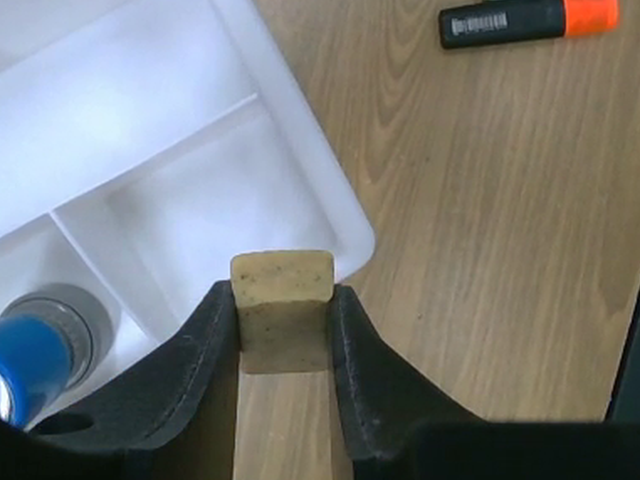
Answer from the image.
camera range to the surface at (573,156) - 16.4 in
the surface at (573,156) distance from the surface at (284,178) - 10.8 in
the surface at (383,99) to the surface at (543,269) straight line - 5.9 in
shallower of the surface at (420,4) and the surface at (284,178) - The surface at (284,178)
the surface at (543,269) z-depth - 16.8 in
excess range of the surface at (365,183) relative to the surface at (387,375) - 12.8 in
